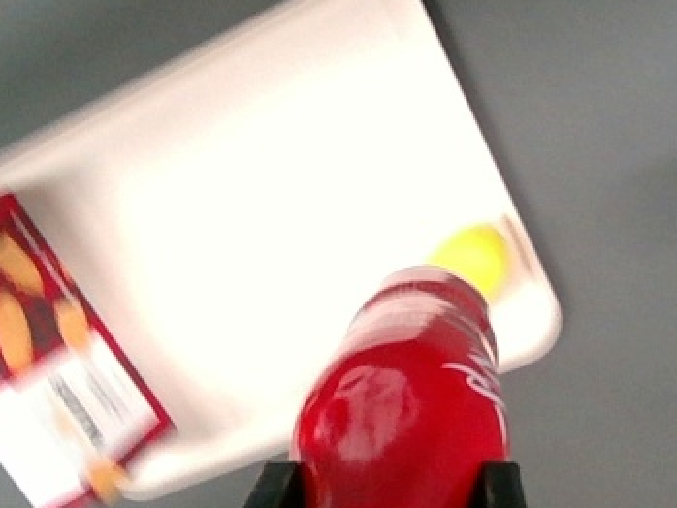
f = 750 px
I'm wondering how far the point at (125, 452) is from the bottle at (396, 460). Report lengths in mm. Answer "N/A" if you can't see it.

437

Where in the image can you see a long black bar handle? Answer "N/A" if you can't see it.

N/A

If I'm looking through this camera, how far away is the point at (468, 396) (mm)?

151

